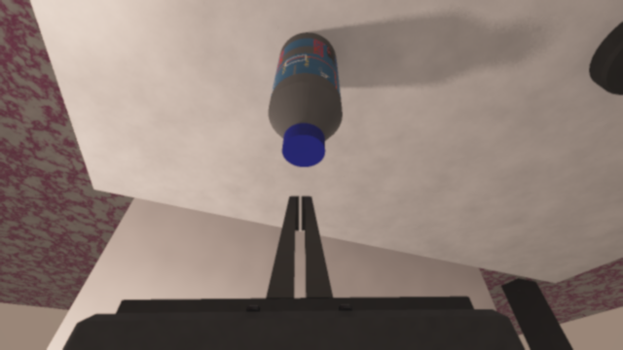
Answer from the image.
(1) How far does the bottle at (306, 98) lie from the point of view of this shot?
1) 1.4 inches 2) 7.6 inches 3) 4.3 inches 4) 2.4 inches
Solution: 2
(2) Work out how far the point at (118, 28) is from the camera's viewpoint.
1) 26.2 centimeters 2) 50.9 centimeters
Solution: 1
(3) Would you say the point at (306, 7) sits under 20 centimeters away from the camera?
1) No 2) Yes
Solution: 1
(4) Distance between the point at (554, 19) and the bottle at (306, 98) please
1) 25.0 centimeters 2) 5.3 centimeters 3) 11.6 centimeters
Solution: 1
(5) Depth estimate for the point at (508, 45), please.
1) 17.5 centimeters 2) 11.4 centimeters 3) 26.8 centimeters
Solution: 3
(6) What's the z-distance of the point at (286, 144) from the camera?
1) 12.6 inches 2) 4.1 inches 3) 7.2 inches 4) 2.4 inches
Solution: 3
